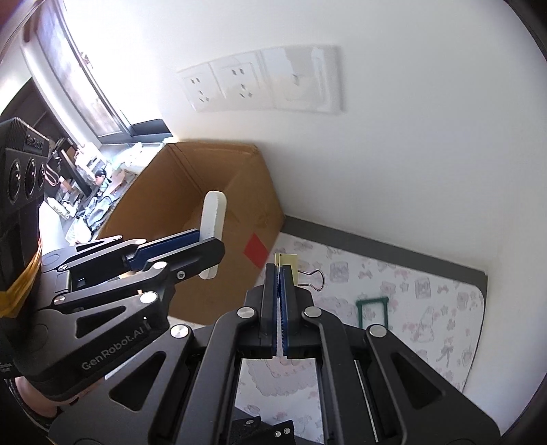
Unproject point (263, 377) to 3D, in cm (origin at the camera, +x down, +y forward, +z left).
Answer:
(28.5, 31.5, 1.2)

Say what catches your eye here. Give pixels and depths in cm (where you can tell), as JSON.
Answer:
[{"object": "stick", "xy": [214, 219], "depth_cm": 13.2}, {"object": "yellow binder clip", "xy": [289, 262]}, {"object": "patterned pink-and-white mat", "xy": [410, 308], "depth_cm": 30.8}, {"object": "cluttered desk", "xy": [85, 191]}]

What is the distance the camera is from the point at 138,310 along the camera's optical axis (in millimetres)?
61

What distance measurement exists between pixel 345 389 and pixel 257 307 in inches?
2.06

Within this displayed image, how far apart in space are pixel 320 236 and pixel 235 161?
0.234 metres

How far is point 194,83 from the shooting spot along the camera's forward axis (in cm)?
24.2

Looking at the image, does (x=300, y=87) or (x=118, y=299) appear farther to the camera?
(x=300, y=87)

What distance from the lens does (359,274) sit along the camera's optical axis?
0.377 meters

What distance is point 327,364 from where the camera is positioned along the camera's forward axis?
0.170 ft

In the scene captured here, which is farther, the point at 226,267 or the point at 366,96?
the point at 226,267

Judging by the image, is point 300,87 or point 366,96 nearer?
point 366,96

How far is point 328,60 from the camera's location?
0.159 meters

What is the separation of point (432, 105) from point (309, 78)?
0.138m

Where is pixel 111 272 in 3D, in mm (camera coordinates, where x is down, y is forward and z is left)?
(32, 105, 101)

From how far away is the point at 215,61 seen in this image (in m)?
0.201

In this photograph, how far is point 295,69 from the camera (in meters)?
0.182

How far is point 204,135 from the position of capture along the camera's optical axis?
34.5 cm

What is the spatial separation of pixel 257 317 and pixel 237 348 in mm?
17
